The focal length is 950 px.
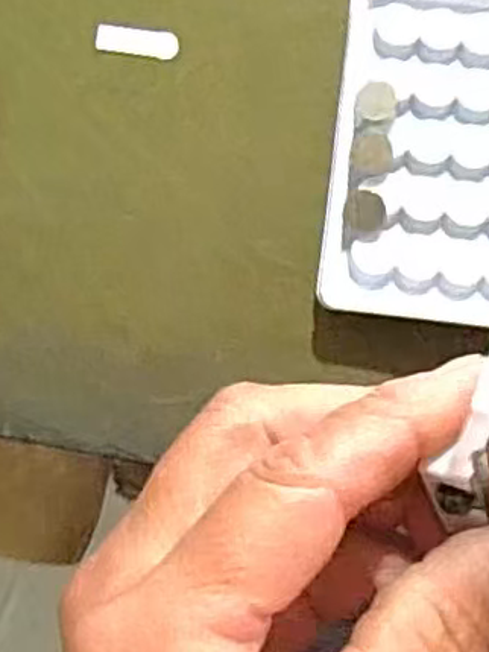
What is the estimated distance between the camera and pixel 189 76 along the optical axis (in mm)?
273

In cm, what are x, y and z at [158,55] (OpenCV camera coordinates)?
(-2.5, -7.8, 27.4)

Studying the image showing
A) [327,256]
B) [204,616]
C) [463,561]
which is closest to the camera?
[204,616]

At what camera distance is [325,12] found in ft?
0.891

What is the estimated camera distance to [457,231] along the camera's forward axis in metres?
0.254

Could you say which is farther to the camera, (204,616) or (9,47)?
(9,47)

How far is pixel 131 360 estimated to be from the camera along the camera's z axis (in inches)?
10.30

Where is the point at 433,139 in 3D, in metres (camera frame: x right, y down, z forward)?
(0.051, -0.050, 0.255)

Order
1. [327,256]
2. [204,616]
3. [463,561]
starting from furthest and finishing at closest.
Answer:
1. [327,256]
2. [463,561]
3. [204,616]

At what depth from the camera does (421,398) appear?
0.611 feet

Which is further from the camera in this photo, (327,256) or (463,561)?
(327,256)

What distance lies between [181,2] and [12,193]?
74 millimetres

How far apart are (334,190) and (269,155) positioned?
0.028 m

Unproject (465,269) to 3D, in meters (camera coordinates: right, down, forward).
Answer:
(0.058, -0.015, 0.249)

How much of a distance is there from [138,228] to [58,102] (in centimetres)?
4.4

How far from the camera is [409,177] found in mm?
256

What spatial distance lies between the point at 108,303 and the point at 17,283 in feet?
0.086

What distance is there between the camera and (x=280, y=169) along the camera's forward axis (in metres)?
0.268

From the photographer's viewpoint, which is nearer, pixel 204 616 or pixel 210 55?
pixel 204 616

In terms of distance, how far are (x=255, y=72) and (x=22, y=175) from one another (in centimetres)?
7.3

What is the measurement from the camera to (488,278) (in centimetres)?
24.9

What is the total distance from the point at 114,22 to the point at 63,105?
0.029 m

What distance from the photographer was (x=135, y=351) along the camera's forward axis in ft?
0.859
